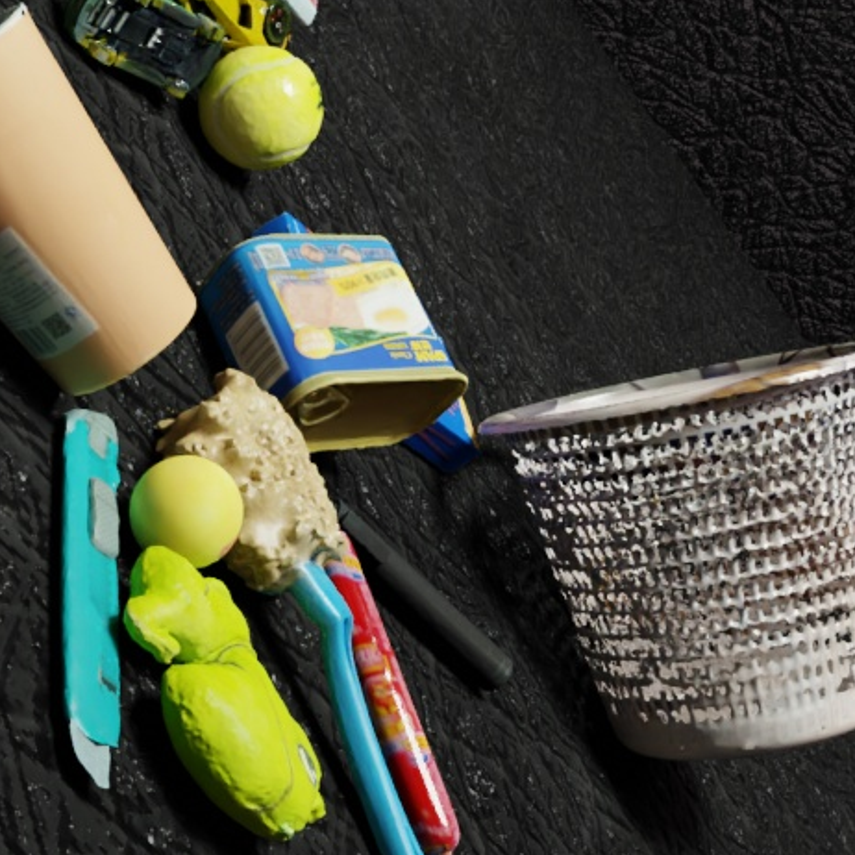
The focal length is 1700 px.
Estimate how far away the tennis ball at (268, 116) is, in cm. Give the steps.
Edges: (198, 108), (324, 109)
Real size across the line of sight ≈ 6.6 cm
Apparent size = √((324 − 198)² + (109 − 108)²) = 126 px
Depth = focal length × real size ÷ apparent size = 1700 × 6.6 ÷ 126 = 89.0 cm
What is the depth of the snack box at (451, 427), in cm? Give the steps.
Edges: (287, 210), (466, 466)
Real size across the line of sight ≈ 16.4 cm
Apparent size = √((466 − 287)² + (466 − 210)²) = 312 px
Depth = focal length × real size ÷ apparent size = 1700 × 16.4 ÷ 312 = 89.4 cm
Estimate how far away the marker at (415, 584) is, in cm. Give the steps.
Edges: (338, 516), (510, 681)
Real size across the line of sight ≈ 10.8 cm
Apparent size = √((510 − 338)² + (681 − 516)²) = 238 px
Depth = focal length × real size ÷ apparent size = 1700 × 10.8 ÷ 238 = 77.1 cm
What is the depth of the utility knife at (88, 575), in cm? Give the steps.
Edges: (93, 410), (90, 778)
Real size across the line of sight ≈ 12.0 cm
Apparent size = √((93 − 90)² + (778 − 410)²) = 368 px
Depth = focal length × real size ÷ apparent size = 1700 × 12.0 ÷ 368 = 55.4 cm
